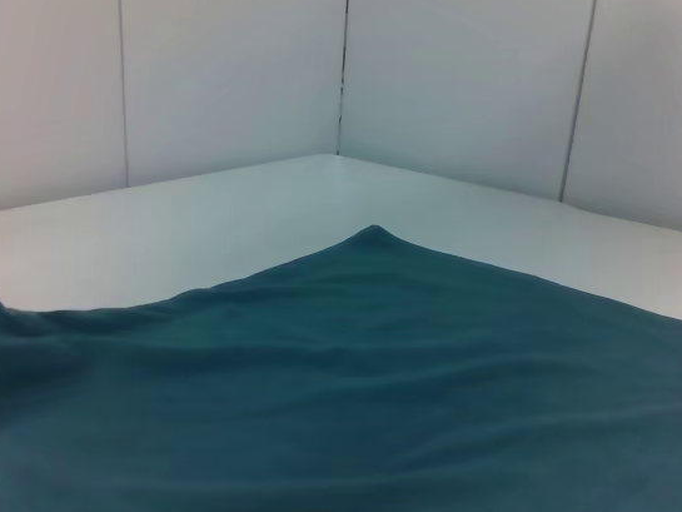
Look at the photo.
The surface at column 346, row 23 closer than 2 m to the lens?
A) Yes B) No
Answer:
A) Yes
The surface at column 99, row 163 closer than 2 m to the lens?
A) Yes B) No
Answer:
A) Yes
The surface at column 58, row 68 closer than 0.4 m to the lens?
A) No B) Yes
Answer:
A) No
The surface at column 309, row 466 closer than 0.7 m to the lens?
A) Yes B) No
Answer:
A) Yes
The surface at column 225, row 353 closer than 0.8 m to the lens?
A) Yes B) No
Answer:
A) Yes
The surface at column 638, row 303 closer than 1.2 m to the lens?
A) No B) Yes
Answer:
B) Yes
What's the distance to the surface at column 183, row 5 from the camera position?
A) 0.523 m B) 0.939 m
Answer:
B) 0.939 m
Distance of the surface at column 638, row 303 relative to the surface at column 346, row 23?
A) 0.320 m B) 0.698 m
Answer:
B) 0.698 m
